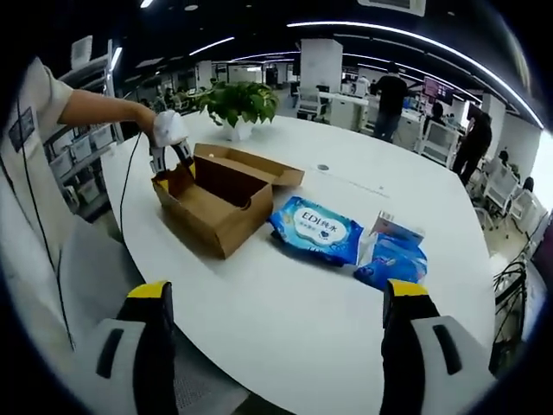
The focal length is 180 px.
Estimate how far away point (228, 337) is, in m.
0.214
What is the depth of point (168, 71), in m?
4.115
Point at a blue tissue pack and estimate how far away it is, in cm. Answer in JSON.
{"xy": [304, 225], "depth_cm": 34.8}
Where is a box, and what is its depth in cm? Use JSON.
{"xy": [223, 207], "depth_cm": 44.4}
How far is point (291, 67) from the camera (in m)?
4.666
